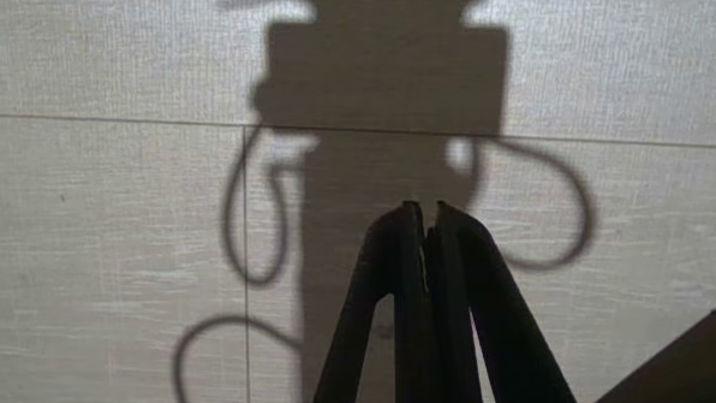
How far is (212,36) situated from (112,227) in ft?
0.423

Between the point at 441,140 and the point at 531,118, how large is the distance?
0.168 ft

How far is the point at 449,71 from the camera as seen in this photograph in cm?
43.3

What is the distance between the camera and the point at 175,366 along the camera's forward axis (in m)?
0.491

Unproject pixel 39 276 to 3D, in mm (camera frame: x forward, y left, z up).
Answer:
(475, 196, -46)

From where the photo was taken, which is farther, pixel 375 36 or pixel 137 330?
pixel 137 330

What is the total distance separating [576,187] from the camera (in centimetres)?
45.1

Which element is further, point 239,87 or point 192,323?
point 192,323

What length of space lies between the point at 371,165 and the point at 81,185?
0.170 meters

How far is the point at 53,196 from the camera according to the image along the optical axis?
459 millimetres

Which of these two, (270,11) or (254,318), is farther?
(254,318)

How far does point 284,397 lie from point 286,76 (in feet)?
0.670

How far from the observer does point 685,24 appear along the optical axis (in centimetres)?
42.4

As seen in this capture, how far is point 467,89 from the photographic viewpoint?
43.5 centimetres

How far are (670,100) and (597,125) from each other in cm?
4.2

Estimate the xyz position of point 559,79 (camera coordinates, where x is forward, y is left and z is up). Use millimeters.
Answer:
(434, -110, 66)

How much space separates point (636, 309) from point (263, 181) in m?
0.239

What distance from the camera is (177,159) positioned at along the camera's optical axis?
1.476 ft

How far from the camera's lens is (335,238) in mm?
462

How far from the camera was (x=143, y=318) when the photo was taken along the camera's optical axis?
18.94 inches

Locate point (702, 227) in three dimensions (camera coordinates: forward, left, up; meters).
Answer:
(0.458, -0.203, -0.016)
